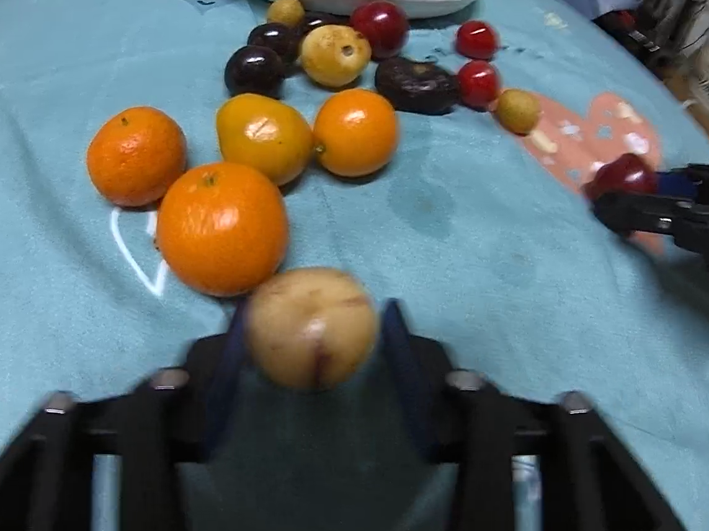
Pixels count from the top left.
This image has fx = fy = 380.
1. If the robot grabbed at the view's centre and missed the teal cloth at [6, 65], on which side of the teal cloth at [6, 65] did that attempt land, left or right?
Right.
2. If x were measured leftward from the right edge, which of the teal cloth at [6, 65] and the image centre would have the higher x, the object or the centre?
The object.
